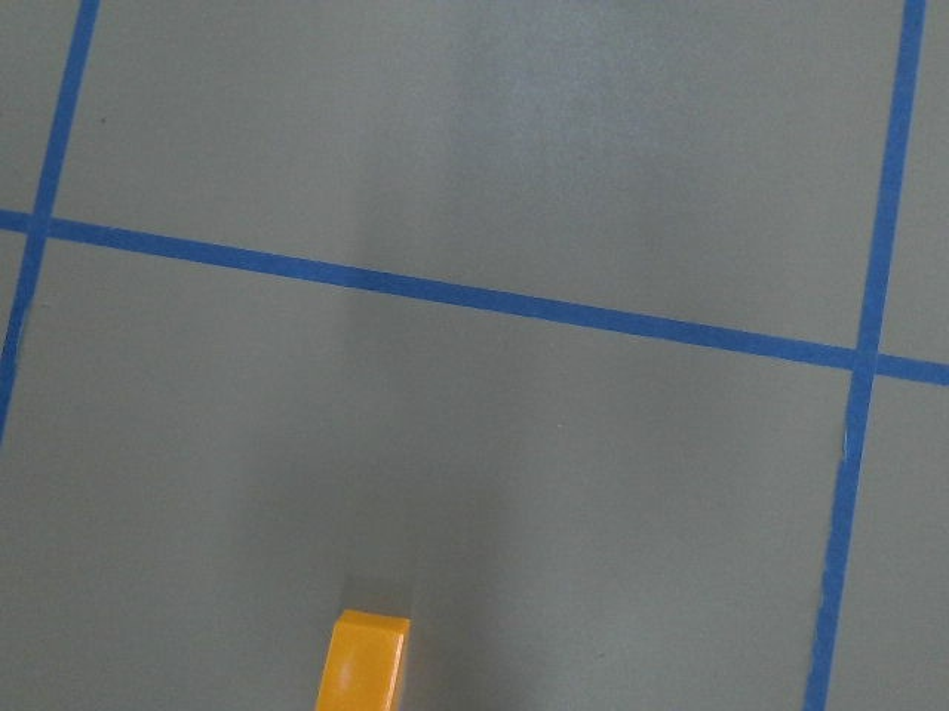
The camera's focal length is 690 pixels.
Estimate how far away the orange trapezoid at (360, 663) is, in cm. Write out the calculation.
Physical span ~ 3.2 cm
Opposite edges: (327, 659), (401, 670)
Span in the image = sqrt((401 - 327)**2 + (670 - 659)**2) = 75 px
Depth = focal length * physical span / span in the image = 690 * 3.2 / 75 = 29.4 cm
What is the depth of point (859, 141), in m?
0.323
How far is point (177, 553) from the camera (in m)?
0.323
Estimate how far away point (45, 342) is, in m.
0.332
